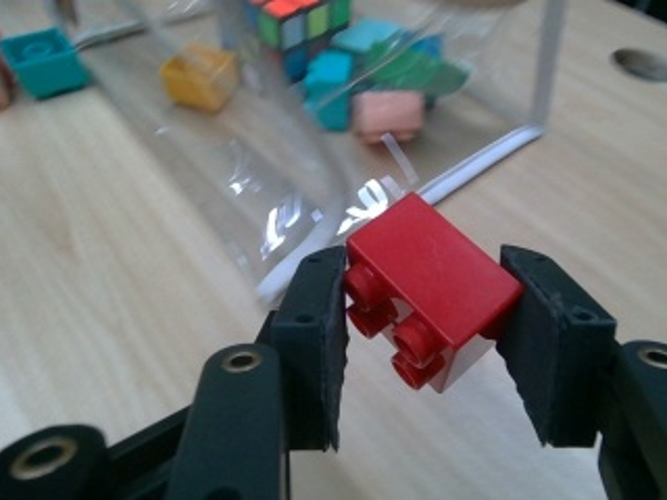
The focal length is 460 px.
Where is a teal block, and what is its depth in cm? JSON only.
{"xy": [40, 57], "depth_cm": 25.1}
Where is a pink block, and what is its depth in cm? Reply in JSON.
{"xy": [386, 111], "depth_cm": 23.5}
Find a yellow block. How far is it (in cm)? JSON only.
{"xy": [199, 73], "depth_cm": 25.3}
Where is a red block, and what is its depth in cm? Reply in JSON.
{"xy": [432, 294], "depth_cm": 7.5}
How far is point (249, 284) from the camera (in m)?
0.199
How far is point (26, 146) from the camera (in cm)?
23.6
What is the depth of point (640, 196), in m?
0.258
